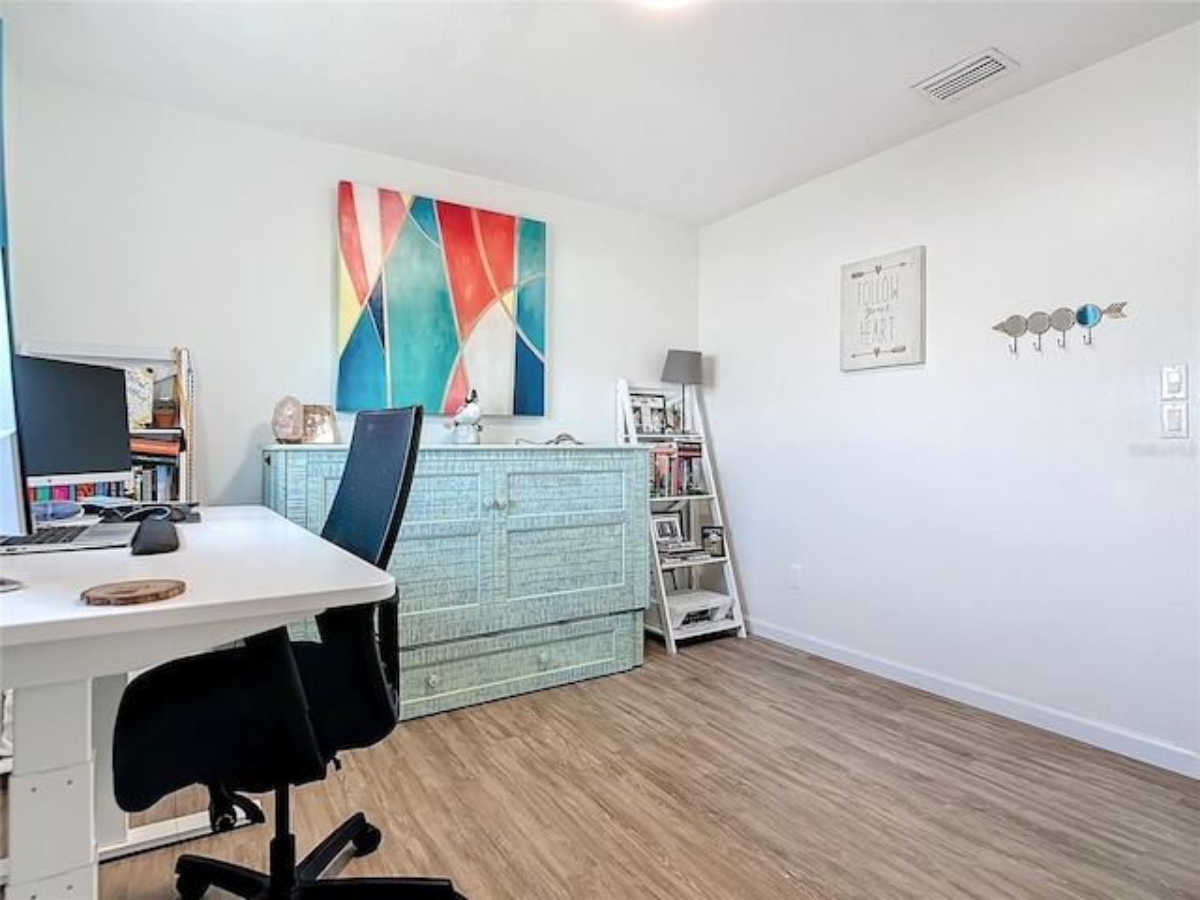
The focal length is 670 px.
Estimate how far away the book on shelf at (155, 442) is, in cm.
246.5
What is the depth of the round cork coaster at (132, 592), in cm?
91.3
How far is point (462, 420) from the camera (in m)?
3.053
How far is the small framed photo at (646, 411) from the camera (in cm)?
383.8
